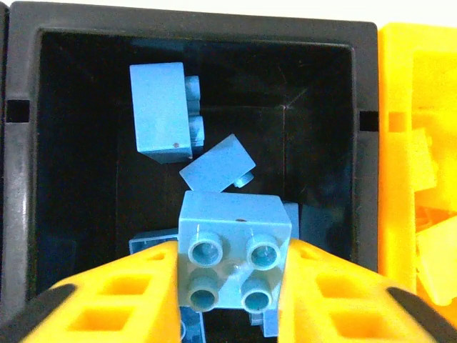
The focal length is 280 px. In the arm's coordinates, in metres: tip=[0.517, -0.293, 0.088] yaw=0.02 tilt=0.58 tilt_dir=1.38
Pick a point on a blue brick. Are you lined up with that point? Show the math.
Blue brick: pixel (235, 222)
Where the gripper would land: (230, 257)
Offset right in the picture ≈ -0.001 m
Offset up in the picture ≈ 0.014 m
Picture right, in the arm's axes = (cos(yaw), sin(yaw)) = (cos(0.02), sin(0.02)) = (1.000, 0.020)
Picture up, in the arm's axes = (-sin(yaw), cos(yaw)) = (-0.020, 1.000)
Move = offset right · picture right + offset up · picture up = -0.001 · (1.000, 0.020) + 0.014 · (-0.020, 1.000) = (-0.001, 0.014) m
Target = tip + move = (0.517, -0.293) + (-0.001, 0.014) = (0.516, -0.279) m
Length of the move = √((-0.001)² + 0.014²) = 0.014 m
Lined up (within 0.02 m)? 0.014 < 0.02, so yes
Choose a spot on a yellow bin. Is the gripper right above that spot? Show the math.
Yellow bin: pixel (400, 143)
Where the gripper would land: (230, 257)
Offset right in the picture ≈ 0.056 m
Offset up in the picture ≈ 0.039 m
Picture right, in the arm's axes = (cos(yaw), sin(yaw)) = (cos(0.02), sin(0.02)) = (1.000, 0.020)
Picture up, in the arm's axes = (-sin(yaw), cos(yaw)) = (-0.020, 1.000)
Move = offset right · picture right + offset up · picture up = 0.056 · (1.000, 0.020) + 0.039 · (-0.020, 1.000) = (0.055, 0.040) m
Target = tip + move = (0.517, -0.293) + (0.055, 0.040) = (0.572, -0.253) m
Length of the move = √(0.055² + 0.040²) = 0.068 m
Lined up (within 0.02 m)? 0.068 ≥ 0.02, so no
